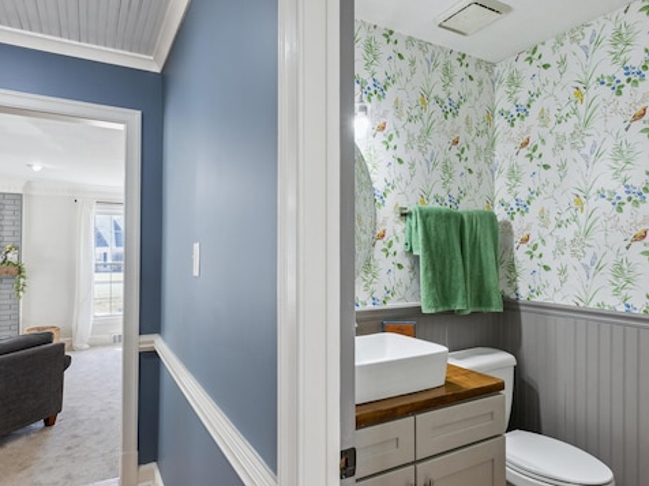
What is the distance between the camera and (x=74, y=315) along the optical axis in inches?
236

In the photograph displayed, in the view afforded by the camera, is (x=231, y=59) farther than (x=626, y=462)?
No

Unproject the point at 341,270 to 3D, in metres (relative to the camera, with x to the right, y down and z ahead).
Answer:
(0.03, 0.05, 0.79)

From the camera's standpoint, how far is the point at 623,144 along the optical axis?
1.97 m

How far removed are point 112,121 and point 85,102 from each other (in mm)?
151

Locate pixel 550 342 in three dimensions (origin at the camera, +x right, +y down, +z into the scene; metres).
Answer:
(1.15, 0.51, 2.22)

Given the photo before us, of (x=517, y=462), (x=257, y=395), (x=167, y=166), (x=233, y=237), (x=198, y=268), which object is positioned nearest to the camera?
(x=257, y=395)

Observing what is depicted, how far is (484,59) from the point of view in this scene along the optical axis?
244cm

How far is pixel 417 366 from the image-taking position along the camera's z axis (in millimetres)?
1304

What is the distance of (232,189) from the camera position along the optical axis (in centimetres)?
112

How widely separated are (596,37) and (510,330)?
4.93ft

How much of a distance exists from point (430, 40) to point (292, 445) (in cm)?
213

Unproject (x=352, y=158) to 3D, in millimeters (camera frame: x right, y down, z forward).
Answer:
(52, -159, 813)

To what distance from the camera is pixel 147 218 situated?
2291 mm

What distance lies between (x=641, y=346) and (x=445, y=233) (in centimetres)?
94

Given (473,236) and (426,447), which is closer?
(426,447)

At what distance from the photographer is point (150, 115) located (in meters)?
2.33

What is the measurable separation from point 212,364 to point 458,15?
1838mm

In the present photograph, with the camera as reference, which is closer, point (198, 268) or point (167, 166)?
point (198, 268)

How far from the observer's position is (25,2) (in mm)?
1747

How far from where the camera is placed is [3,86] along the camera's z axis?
1.98m

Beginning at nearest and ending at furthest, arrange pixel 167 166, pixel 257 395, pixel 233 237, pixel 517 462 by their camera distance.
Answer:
pixel 257 395 → pixel 233 237 → pixel 517 462 → pixel 167 166

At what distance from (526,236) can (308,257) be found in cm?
195
